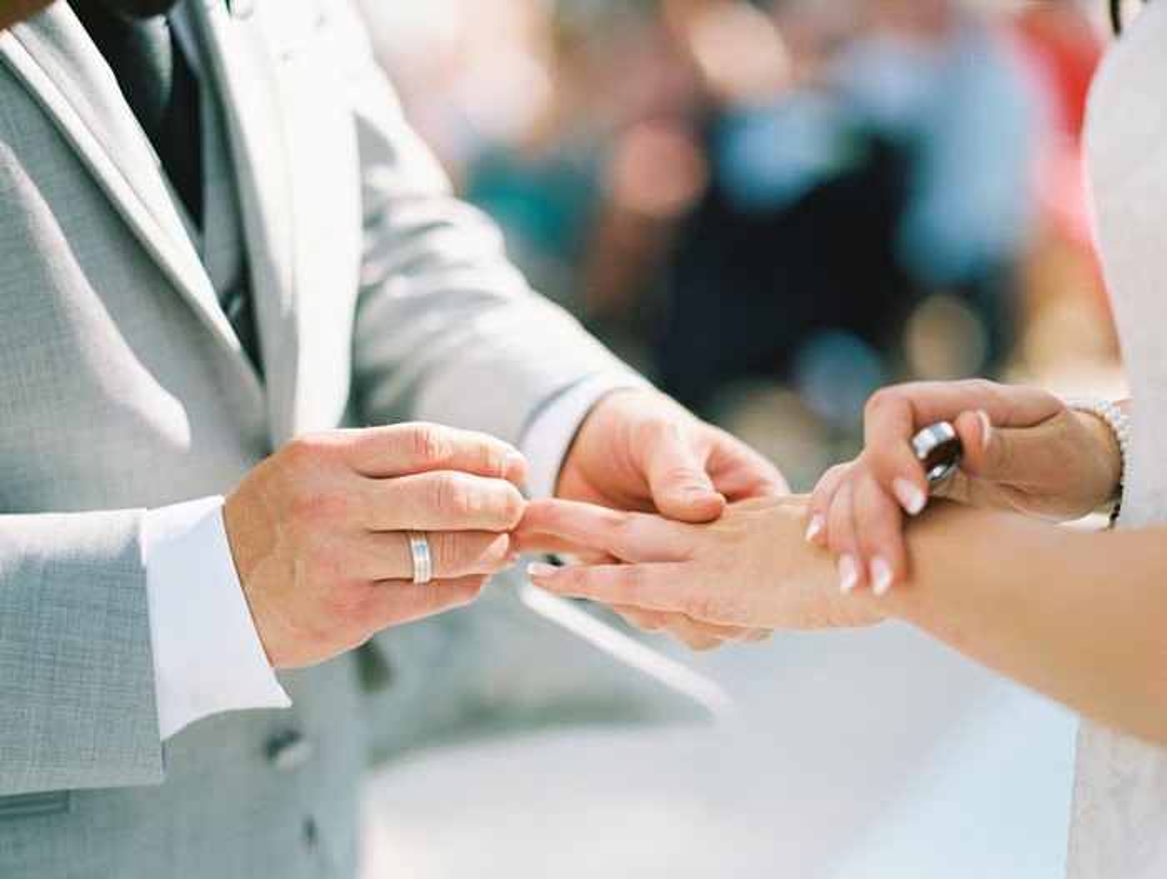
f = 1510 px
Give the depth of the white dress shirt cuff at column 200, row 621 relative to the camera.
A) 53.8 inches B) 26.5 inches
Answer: B
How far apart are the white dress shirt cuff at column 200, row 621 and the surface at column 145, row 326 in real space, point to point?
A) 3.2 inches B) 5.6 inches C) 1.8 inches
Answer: B
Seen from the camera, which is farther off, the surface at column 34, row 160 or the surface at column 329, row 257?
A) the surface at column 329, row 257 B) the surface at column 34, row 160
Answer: A
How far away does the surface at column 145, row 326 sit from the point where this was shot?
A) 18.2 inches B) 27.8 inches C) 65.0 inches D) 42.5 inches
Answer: B
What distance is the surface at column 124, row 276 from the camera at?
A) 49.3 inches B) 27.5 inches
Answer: B
